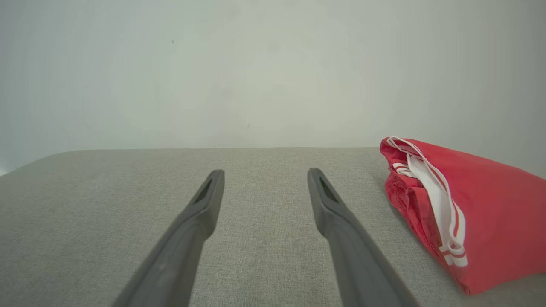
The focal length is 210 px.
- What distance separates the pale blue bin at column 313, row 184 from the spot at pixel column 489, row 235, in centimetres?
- not visible
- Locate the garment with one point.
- column 474, row 213
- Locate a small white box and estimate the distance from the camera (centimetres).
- no small white box visible
